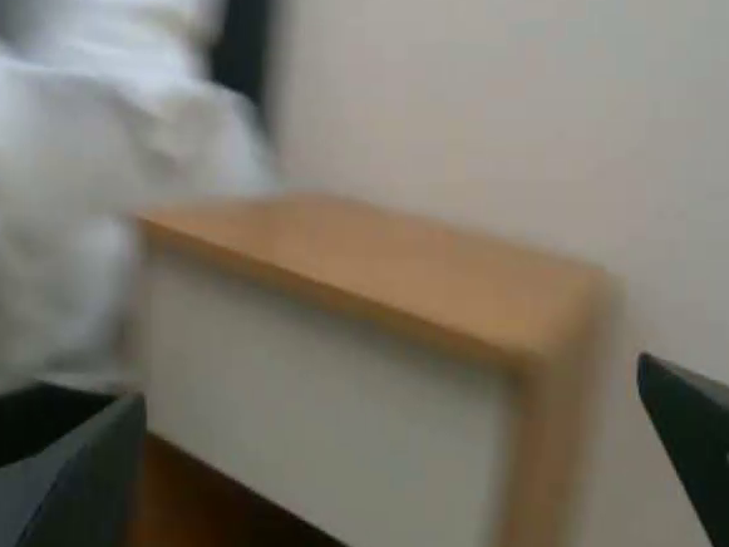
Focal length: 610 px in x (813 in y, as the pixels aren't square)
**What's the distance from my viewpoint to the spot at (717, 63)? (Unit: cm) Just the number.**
62.7

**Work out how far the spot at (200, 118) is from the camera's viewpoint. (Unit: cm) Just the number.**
74.3

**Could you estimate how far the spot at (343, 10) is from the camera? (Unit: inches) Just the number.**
32.7

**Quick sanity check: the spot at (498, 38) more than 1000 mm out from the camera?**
nope

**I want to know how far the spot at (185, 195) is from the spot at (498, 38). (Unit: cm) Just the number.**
39.5

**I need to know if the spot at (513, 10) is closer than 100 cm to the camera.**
yep

